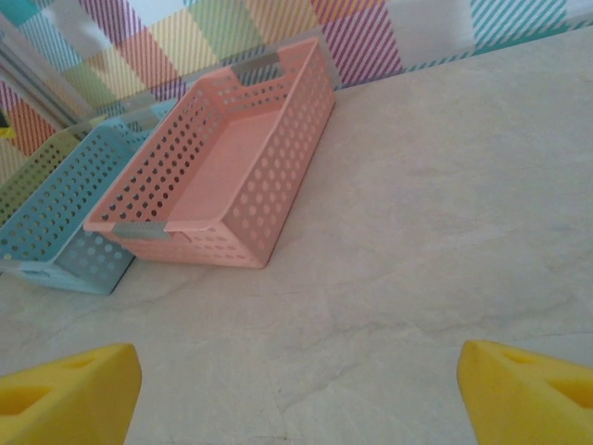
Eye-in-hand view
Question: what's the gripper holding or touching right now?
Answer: it isn't holding or touching anything.

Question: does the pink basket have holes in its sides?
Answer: yes, its sides are full of holes.

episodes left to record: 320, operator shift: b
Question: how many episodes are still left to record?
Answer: 320 episodes

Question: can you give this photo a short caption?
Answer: pastel plastic baskets on a pale surface

Question: Compared to 20 centimetres, is the pink basket @ [259, 185] wider?
Answer: yes

